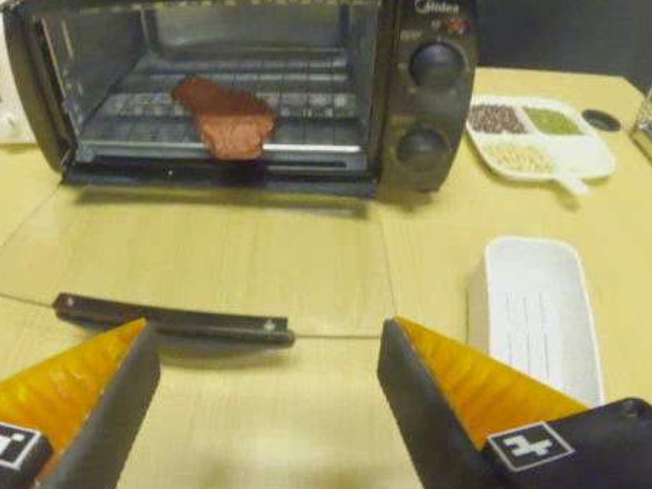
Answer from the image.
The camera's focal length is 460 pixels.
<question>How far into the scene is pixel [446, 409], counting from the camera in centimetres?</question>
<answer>10.5</answer>
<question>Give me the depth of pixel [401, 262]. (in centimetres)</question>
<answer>33.7</answer>
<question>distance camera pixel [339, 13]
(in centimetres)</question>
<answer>44.7</answer>
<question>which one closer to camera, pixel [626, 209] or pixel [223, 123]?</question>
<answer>pixel [223, 123]</answer>
